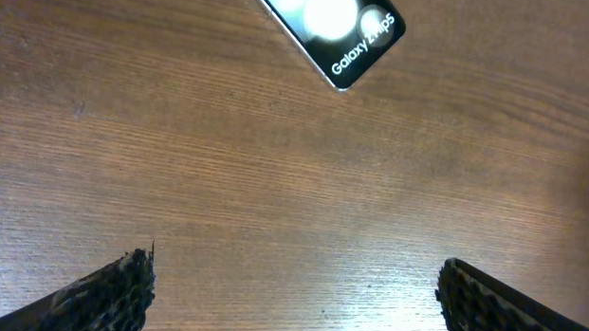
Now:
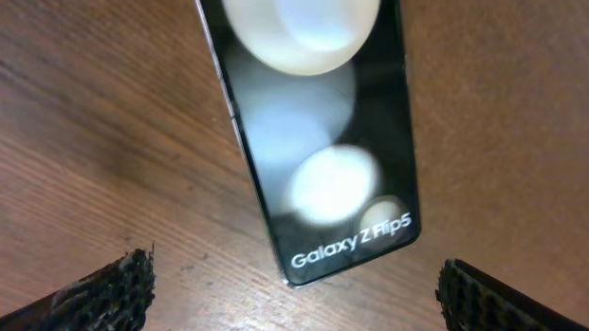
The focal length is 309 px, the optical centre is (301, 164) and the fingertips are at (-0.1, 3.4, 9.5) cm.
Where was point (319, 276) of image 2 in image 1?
[356, 76]
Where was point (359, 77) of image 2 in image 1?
out of view
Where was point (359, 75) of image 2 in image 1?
out of view
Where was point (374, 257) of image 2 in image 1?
[383, 51]
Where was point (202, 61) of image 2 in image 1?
out of view
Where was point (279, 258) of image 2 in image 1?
[323, 71]
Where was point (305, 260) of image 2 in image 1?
[340, 67]
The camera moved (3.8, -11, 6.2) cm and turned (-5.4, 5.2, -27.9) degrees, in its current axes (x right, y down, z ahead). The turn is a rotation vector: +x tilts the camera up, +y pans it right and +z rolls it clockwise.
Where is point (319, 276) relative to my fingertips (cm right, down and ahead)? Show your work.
In image 1: (356, 76)
Lens distortion: small
Without the rotation = (356, 76) rotated by (5.4, -5.2, 27.9) degrees = (371, 77)
Shift in y = 77 - 276 = -199 px
Pixels from centre = 77 - 164 = -87 px
Depth = (focal length * move down - pixels from centre * move ahead) / shift = (309 * (-11) - (-87) * 6.2) / (-199) = (-3399 - (-539.4)) / (-199) = -2859.6 / (-199) = 14.4 cm
Right of the camera = (x - centre x) * depth / focal length = (319 - 301) * 14.4 / 309 = 0.8 cm
Down from the camera = (y - centre y) * depth / focal length = (276 - 164) * 14.4 / 309 = 5.2 cm
From the fingertips = (right, down, depth) - fingertips = (0.8, 5.2, 14.4) - (-0.1, 3.4, 9.5) = (0.9, 1.8, 4.9) cm
Would closing now pinch that exact spot? no
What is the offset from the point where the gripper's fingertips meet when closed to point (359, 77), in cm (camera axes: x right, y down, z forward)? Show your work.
In image 1: out of view, so can't triangulate
Depth by eye ≈ 12.2 cm
Right of the camera = (x - centre x) * depth / focal length = (359 - 301) * 12.2 / 309 = 2.3 cm
Down from the camera = (y - centre y) * depth / focal length = (77 - 164) * 12.2 / 309 = -3.4 cm
From the fingertips = (right, down, depth) - fingertips = (2.3, -3.4, 12.2) - (-0.1, 3.4, 9.5) = (2.4, -6.8, 2.7) cm
Would closing now pinch that exact spot? no
